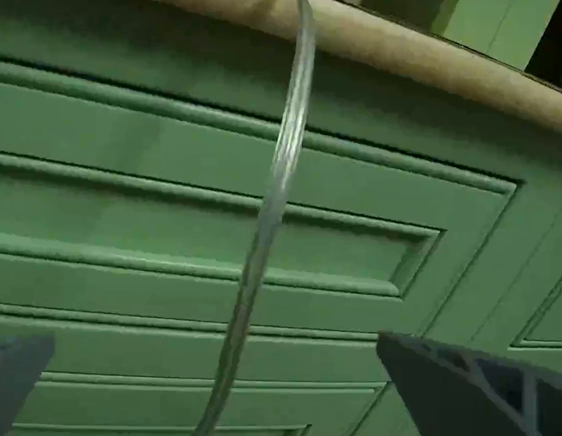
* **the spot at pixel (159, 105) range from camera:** 21cm
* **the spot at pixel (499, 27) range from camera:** 40cm
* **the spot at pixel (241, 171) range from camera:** 24cm
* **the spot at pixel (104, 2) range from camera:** 17cm
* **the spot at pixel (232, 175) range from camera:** 24cm
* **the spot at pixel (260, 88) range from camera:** 22cm
